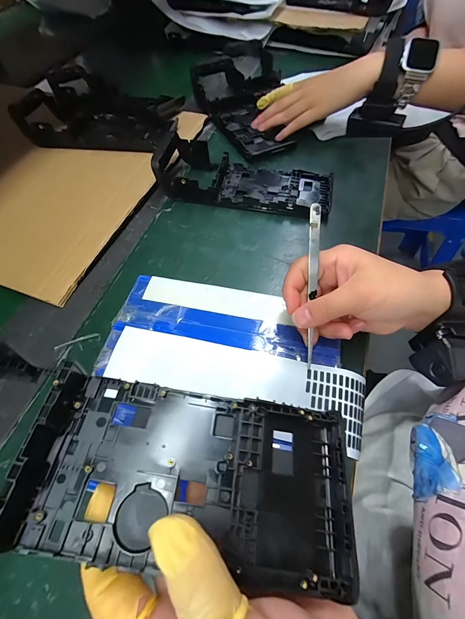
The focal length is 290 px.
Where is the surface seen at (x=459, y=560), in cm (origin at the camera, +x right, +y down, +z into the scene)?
(11.9, 13.2, 15.1)

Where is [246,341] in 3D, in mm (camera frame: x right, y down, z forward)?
(13, 29, 258)

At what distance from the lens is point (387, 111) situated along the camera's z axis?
0.368 meters

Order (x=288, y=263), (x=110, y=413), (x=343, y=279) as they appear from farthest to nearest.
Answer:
1. (x=288, y=263)
2. (x=343, y=279)
3. (x=110, y=413)

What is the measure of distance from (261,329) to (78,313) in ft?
0.607

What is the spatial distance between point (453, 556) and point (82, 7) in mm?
1318

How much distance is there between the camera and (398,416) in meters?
0.308

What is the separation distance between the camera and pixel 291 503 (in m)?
0.135

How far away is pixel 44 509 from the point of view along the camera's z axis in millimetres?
123

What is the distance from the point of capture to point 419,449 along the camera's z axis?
0.684 feet

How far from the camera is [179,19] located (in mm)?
611

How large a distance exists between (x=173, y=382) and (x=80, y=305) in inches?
5.47

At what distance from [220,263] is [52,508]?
0.803 ft

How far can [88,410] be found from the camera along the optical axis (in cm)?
14.7

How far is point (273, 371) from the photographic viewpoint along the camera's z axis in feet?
0.794

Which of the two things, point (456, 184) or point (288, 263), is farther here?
point (456, 184)

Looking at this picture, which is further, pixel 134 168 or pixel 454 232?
pixel 454 232

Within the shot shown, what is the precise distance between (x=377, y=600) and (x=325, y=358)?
0.660 ft

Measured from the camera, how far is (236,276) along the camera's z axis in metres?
0.306

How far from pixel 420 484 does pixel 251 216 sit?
0.303m

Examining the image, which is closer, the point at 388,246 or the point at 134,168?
the point at 134,168

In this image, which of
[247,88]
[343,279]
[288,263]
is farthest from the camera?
[247,88]

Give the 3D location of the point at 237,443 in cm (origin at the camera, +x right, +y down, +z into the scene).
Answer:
(0.3, 6.7, 14.5)
